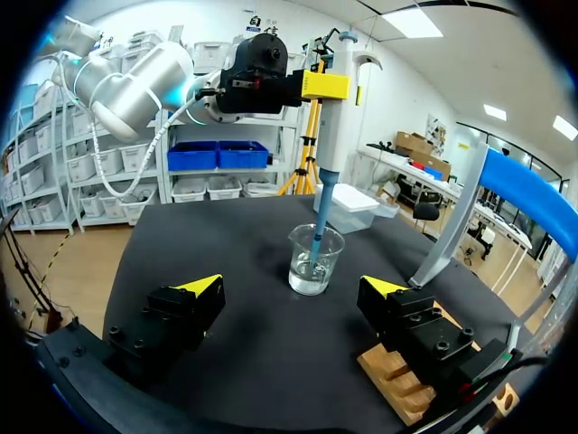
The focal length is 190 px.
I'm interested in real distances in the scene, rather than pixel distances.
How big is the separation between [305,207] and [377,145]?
85.23 inches

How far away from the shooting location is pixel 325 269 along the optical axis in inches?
8.73

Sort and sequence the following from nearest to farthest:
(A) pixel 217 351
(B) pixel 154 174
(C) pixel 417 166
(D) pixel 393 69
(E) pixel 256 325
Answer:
(A) pixel 217 351 < (E) pixel 256 325 < (B) pixel 154 174 < (C) pixel 417 166 < (D) pixel 393 69

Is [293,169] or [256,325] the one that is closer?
[256,325]

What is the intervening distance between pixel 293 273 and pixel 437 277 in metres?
0.304

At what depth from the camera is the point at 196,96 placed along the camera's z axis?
0.194 metres

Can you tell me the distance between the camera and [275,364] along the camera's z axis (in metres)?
0.151

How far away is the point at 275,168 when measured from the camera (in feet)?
5.533

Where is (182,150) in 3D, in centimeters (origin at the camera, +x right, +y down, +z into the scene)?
(-108.0, -59.8, 157.7)

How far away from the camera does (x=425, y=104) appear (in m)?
2.786

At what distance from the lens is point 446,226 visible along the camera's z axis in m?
0.233

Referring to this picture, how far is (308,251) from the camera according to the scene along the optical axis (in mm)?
212

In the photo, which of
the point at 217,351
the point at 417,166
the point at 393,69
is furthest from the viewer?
the point at 393,69

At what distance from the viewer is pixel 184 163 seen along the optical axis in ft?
4.282

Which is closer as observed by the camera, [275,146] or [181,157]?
[181,157]

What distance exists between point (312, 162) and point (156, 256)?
5.978 ft

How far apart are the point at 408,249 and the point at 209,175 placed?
190.6 cm

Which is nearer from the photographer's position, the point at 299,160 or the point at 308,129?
the point at 308,129

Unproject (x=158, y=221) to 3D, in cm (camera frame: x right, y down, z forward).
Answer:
(-29.1, 2.1, 33.7)

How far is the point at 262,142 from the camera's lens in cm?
204.4

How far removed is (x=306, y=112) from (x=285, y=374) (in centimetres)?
183.2

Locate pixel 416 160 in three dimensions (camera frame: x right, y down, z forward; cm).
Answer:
(207.0, -85.4, 262.2)

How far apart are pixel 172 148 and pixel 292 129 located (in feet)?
4.287
